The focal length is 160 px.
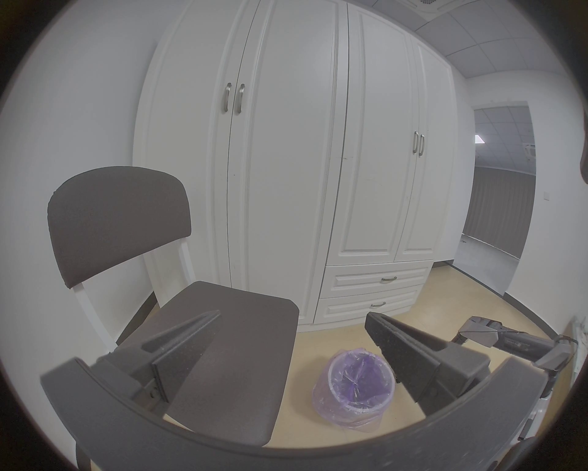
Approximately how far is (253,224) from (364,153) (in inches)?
19.79

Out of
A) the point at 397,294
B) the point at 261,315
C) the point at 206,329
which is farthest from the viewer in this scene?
the point at 397,294

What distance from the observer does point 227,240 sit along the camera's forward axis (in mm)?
565

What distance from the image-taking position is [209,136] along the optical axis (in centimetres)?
43.6

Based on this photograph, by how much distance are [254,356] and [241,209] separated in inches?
17.42

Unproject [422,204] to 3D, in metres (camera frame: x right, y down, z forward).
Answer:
(0.663, -0.162, 0.670)

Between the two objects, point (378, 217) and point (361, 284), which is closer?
point (378, 217)

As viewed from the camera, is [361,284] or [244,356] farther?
[361,284]

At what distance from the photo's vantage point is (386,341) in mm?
66

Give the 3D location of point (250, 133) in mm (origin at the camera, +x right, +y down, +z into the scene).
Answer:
(-141, -339, 459)

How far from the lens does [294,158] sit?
51.2 centimetres

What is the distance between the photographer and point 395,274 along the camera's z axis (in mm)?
779

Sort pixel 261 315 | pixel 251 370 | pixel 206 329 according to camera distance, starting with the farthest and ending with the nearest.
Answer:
pixel 261 315, pixel 251 370, pixel 206 329

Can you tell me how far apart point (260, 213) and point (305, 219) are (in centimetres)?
16.7

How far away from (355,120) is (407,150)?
289 mm

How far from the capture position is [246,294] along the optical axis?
45.9 centimetres

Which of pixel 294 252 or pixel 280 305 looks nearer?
pixel 280 305

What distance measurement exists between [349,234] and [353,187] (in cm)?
19.1

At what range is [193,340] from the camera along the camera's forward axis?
6.0 centimetres

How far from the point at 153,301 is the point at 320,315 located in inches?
40.07

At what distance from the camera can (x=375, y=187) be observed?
59.6 cm

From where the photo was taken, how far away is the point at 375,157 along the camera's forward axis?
0.553 metres

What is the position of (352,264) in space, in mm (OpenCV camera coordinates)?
(272, 129, 698)
